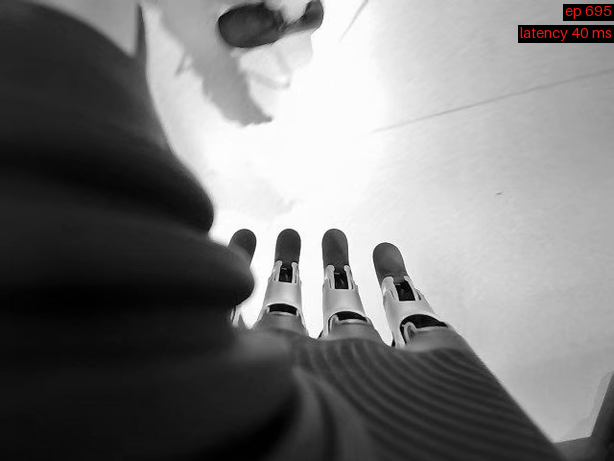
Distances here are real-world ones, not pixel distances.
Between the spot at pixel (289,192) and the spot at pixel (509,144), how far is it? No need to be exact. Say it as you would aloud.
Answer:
Four hundred forty-one millimetres.
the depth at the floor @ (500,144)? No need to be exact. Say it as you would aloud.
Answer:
Five hundred fifty-four millimetres.
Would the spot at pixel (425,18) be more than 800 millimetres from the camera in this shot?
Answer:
No.
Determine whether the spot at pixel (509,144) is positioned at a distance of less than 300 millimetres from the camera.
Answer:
No.
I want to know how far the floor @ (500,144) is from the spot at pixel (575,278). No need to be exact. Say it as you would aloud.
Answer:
Four hundred sixteen millimetres.
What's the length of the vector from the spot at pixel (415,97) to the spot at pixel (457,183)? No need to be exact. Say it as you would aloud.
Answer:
One hundred ninety-five millimetres.
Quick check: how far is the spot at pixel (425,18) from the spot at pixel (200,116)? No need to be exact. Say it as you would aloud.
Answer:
Four hundred nineteen millimetres.
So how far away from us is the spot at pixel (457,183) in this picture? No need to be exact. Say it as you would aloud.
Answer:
Five hundred eighty-two millimetres.
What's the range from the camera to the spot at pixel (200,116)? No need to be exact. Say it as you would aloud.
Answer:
Five hundred eighteen millimetres.
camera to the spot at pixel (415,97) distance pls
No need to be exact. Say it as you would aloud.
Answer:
Five hundred twenty-three millimetres.
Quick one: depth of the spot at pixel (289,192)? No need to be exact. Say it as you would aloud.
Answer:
Five hundred seventy-eight millimetres.
